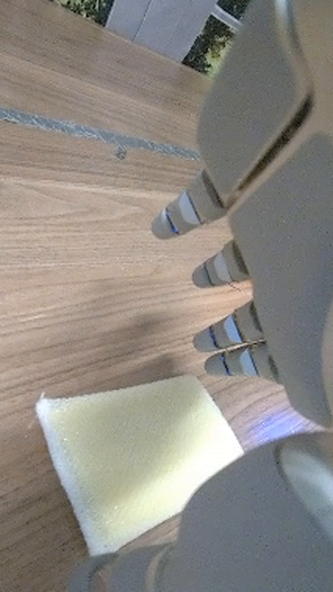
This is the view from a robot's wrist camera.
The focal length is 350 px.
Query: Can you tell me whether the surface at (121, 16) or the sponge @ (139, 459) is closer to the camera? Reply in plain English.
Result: It's the sponge @ (139, 459).
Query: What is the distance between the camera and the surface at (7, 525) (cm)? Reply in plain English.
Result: Its depth is about 13 cm.
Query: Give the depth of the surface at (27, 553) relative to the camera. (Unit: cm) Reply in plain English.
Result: 13 cm, roughly.
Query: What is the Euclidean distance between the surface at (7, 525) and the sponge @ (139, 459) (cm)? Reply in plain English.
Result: About 7 cm apart.
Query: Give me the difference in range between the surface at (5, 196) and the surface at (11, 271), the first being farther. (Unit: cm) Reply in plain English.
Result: My estimate is 4 cm.
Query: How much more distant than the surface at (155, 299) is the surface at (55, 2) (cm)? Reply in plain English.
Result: Looks like 27 cm.
